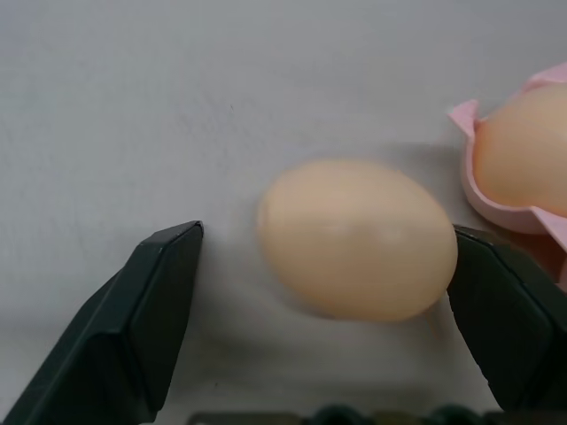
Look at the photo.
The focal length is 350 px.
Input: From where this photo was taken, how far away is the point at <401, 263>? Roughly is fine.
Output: 7 centimetres
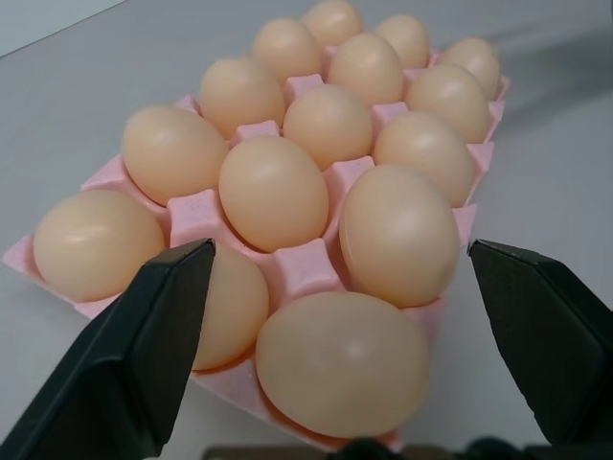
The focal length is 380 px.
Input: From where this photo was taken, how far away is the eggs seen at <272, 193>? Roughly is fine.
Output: 12 centimetres
